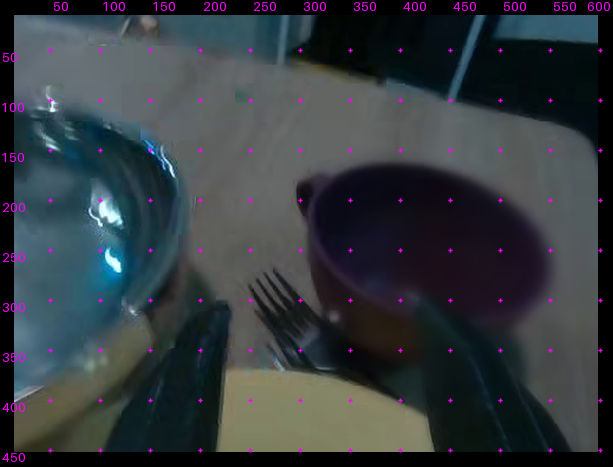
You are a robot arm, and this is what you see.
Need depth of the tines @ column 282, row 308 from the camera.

23.2 centimeters

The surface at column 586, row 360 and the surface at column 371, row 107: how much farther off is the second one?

17.4 centimeters

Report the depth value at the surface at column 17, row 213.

22.6 centimeters

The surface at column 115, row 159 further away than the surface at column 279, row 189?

no

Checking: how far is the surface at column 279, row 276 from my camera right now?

25.0 centimeters

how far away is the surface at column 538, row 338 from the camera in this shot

24.9 centimeters

